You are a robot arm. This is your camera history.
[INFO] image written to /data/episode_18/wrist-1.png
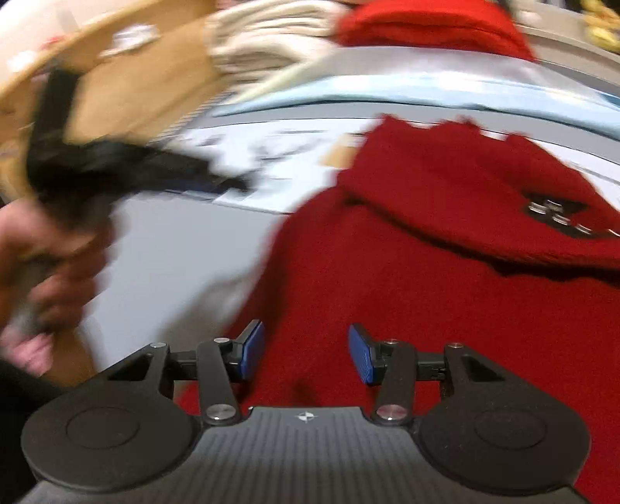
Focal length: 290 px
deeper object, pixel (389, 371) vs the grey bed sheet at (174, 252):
The grey bed sheet at (174, 252)
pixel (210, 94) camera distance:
110.8 cm
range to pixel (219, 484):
3.6 cm
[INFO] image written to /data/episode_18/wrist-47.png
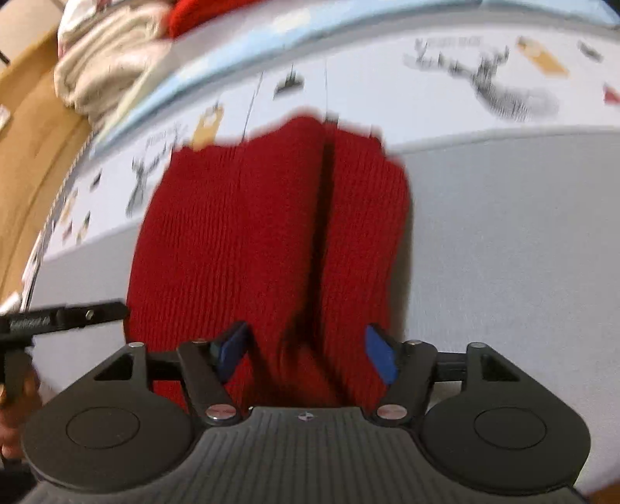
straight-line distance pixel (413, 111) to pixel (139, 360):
37.3 cm
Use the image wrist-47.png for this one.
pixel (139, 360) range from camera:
7.4 cm
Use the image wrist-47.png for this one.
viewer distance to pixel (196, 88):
62.9 cm
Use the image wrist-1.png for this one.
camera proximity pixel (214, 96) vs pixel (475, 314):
Pixel (475, 314)
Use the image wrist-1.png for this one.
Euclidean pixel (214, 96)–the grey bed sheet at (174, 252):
101.3 cm
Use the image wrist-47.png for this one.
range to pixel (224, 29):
60.4 cm
